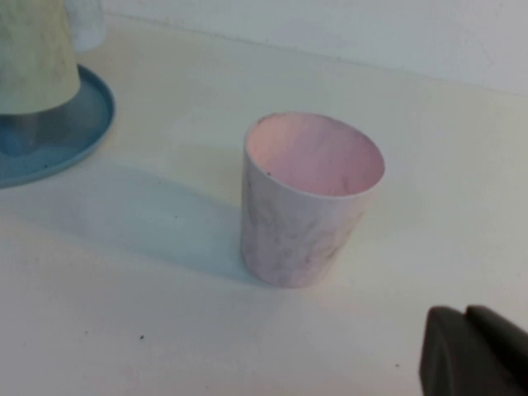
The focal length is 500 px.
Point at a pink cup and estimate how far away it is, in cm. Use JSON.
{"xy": [308, 230], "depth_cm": 23.9}
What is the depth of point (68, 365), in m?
0.235
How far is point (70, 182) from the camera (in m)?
0.310
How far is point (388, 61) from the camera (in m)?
0.471
